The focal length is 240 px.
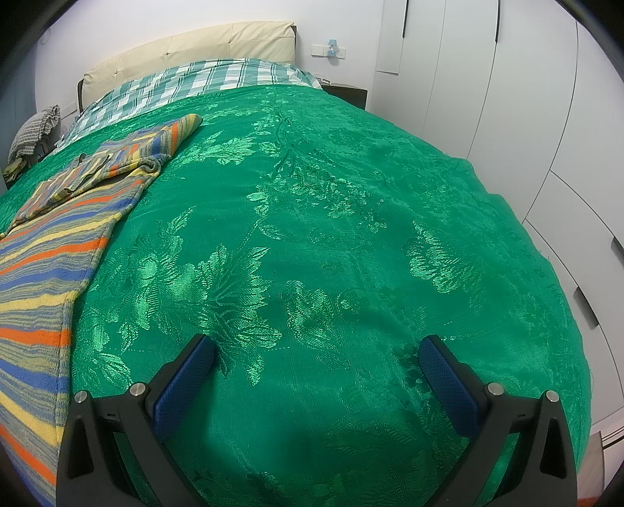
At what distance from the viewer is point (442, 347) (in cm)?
8.2

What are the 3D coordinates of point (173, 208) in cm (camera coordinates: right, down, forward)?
(-10.5, -4.3, 15.1)

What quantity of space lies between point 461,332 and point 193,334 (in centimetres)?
12.9

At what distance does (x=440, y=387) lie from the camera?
0.074 m

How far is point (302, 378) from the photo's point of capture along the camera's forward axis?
88 millimetres

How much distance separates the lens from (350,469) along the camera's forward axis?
0.212ft

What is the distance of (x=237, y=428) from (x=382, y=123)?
379 millimetres

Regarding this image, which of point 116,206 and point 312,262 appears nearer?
point 312,262

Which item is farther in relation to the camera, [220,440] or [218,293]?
[218,293]

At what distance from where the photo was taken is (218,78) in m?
0.848

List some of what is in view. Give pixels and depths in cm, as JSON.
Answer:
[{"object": "bedspread", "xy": [351, 233], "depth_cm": 14.0}]

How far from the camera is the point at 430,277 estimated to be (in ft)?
0.396

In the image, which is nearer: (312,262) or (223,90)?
(312,262)

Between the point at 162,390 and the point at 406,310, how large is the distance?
0.352 ft

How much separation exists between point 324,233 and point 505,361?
0.128 metres

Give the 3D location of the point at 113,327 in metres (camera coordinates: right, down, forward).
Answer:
(-0.105, 0.031, 0.088)

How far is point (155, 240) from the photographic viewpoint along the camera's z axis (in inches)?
5.08

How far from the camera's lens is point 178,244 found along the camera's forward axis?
0.419ft
